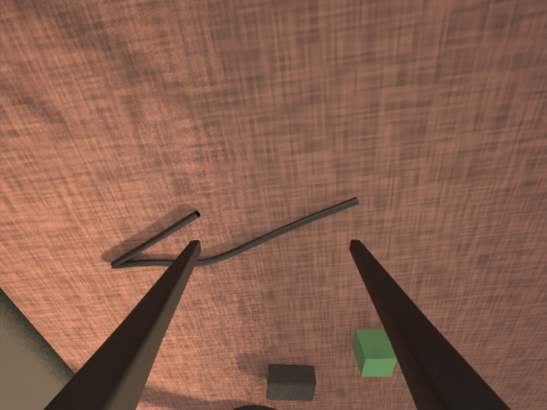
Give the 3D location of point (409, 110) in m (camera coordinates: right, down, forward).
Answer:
(0.091, -0.063, 0.153)

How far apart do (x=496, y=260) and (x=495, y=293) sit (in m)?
0.04

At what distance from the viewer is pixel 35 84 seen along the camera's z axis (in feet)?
0.49

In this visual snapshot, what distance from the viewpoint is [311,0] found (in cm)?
12.9

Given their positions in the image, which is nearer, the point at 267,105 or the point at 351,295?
the point at 267,105

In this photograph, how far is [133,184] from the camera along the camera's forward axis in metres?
0.18

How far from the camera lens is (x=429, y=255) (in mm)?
205

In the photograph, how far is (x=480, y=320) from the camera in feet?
0.79

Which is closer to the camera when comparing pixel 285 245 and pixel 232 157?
pixel 232 157

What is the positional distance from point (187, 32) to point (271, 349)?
0.991ft

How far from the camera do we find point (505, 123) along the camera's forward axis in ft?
0.51

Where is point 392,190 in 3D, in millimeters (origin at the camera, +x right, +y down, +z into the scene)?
(92, -12, 178)

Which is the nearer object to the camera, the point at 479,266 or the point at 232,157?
the point at 232,157

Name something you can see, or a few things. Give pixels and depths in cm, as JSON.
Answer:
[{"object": "block", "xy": [373, 353], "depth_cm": 22.6}]

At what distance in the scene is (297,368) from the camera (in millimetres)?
273

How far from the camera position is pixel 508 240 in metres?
0.20

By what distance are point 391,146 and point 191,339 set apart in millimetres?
278

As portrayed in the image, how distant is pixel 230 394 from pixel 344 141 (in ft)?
1.14
